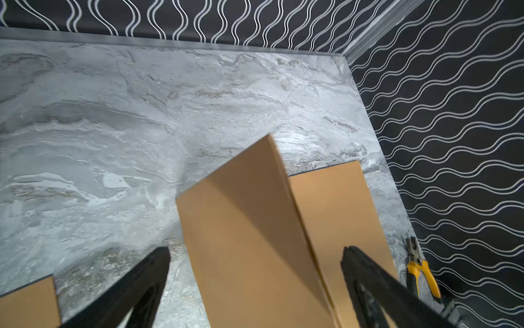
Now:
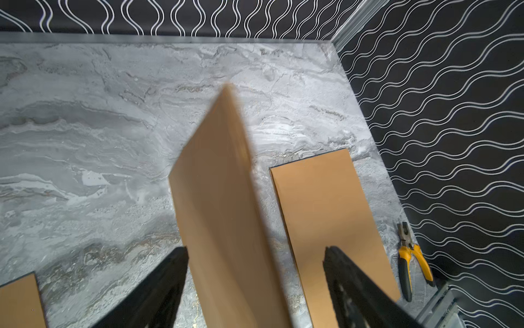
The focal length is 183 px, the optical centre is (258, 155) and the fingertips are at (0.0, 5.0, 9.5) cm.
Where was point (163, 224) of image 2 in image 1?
[181, 230]
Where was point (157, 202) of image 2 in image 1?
[175, 207]
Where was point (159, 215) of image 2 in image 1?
[177, 220]
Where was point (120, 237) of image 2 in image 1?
[138, 242]
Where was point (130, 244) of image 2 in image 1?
[147, 249]
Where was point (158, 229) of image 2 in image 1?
[176, 235]
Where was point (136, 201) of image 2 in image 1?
[155, 205]
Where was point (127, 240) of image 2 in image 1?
[145, 245]
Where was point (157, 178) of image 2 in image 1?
[176, 182]
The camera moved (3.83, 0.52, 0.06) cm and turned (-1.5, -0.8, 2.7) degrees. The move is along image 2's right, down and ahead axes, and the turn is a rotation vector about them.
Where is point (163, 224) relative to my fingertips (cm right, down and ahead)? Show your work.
Match in image 1: (181, 230)
Lens distortion: small
With the camera's turn undone = (181, 230) rotated by (1.5, 0.8, -2.7) degrees = (188, 227)
Parallax in x = 188 - 163 = 25 px
Pixels from centre = 188 - 258 = -70 px
Depth = (focal length * move right - pixels from centre * move ahead) / parallax = (183 * 3.83 - (-70) * 0.06) / 25 = (700.89 - (-4.2)) / 25 = 705.09 / 25 = 28.2 cm
Right of the camera ~ -14.5 cm
Down from the camera ~ 10.0 cm
Offset = (right, down, depth) - fingertips = (-14.5, 10.0, 28.2) - (0.0, 5.0, 9.5) = (-14.5, 5.0, 18.7) cm
Between the fingers? no
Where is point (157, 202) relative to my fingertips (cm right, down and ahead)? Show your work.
Match in image 1: (175, 207)
Lens distortion: small
With the camera's turn undone = (175, 207) rotated by (1.5, 0.8, -2.7) degrees = (181, 205)
Parallax in x = 181 - 157 = 24 px
Pixels from centre = 181 - 258 = -77 px
Depth = (focal length * move right - pixels from centre * move ahead) / parallax = (183 * 3.83 - (-77) * 0.06) / 24 = (700.89 - (-4.62)) / 24 = 705.51 / 24 = 29.4 cm
Right of the camera ~ -16.2 cm
Down from the camera ~ 7.0 cm
Offset = (right, down, depth) - fingertips = (-16.2, 7.0, 29.4) - (0.0, 5.0, 9.5) = (-16.2, 2.0, 19.9) cm
Between the fingers? no
